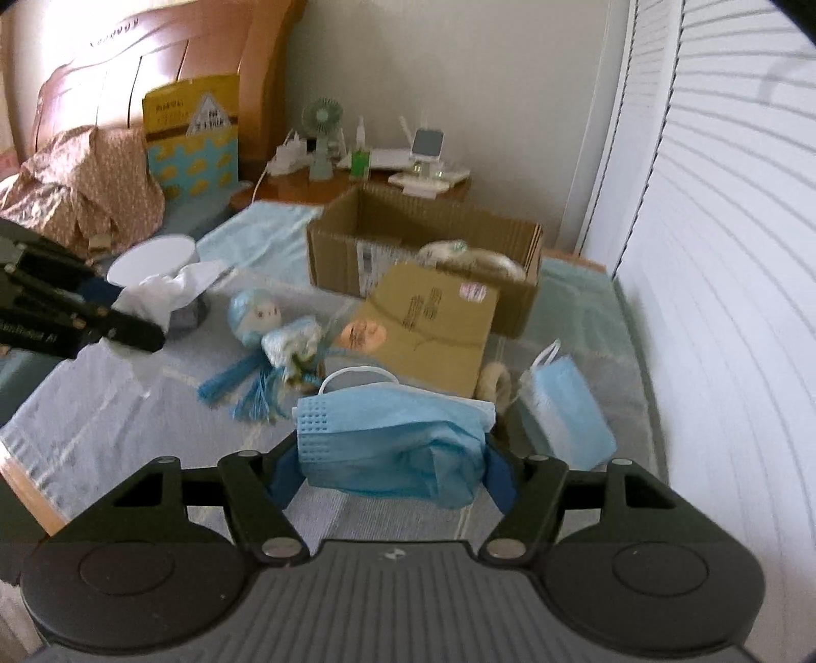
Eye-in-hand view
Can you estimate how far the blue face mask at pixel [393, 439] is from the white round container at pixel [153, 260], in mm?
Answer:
317 mm
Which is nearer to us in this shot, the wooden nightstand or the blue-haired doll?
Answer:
the blue-haired doll
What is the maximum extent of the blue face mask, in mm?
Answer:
60 mm
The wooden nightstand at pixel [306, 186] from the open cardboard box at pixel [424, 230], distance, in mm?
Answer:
489 mm
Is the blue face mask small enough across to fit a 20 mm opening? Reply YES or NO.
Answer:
NO
